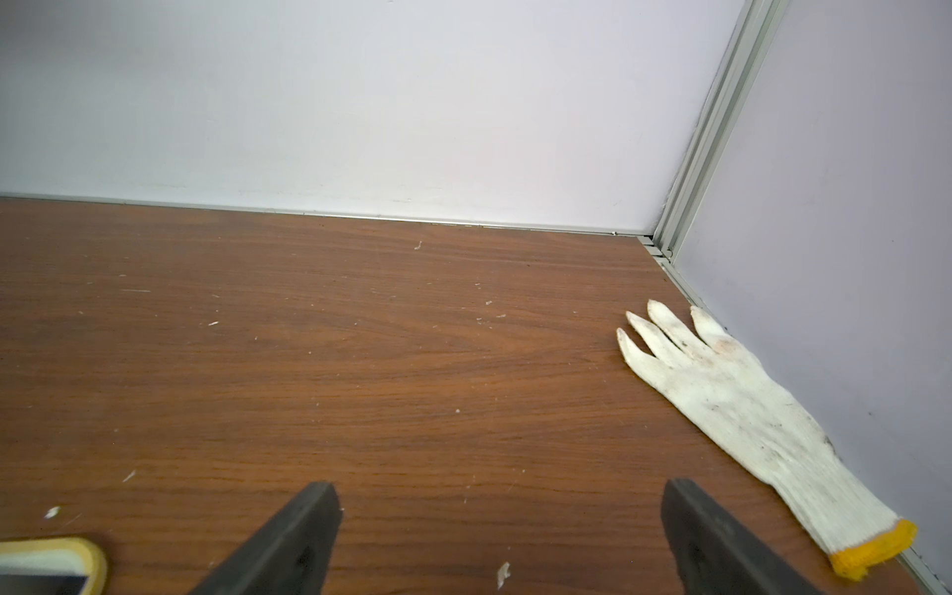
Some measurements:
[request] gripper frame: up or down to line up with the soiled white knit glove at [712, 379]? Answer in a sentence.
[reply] In the end effector's frame, the vertical direction toward the soiled white knit glove at [712, 379] is down.
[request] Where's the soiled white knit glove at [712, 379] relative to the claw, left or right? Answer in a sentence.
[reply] To center on the soiled white knit glove at [712, 379], the arm must translate right.
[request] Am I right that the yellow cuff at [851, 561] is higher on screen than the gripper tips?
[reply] No.
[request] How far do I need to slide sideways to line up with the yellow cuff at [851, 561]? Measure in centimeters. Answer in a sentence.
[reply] Compared with the fingertips, the yellow cuff at [851, 561] sits off to the side by 20.4 centimeters right.
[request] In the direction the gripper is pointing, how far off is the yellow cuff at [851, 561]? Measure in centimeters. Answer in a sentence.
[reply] The forward distance from the fingertips along the gripper's axis to the yellow cuff at [851, 561] is 4.4 centimeters.
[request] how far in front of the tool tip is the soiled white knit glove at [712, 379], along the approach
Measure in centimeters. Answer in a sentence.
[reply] Projected onto the approach axis, the distance from the fingertips to the soiled white knit glove at [712, 379] comes to 16.6 centimeters.
